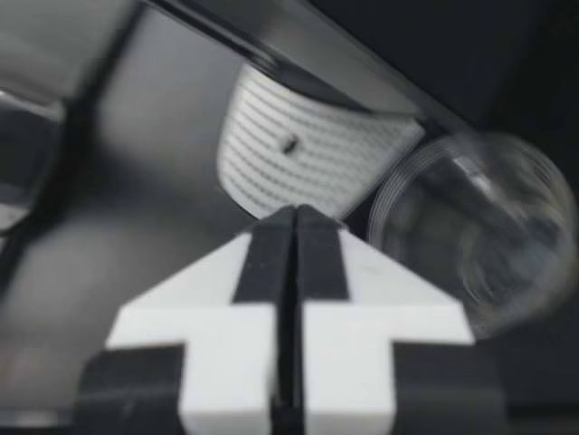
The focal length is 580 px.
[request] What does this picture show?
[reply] A black-and-white gripper points toward a pale, ridged piece with a dark spot in it, next to a round, clear object on a dark background.
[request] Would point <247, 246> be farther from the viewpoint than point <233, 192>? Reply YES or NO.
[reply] NO
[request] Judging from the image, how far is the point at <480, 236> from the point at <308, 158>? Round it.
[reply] About 13cm
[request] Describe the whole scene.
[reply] A gripper with black-and-white fingers reaches in from the bottom of a blurry, mostly grey and black view. Beyond its tips is a pale piece with curved ridges and a small dark spot, and to the right is a round, see-through object. Shiny, dark shapes are partly visible at the left edge.
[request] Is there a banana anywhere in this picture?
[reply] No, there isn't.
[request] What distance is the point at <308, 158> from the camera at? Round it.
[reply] About 39cm
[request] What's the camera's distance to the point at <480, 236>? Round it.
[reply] About 31cm
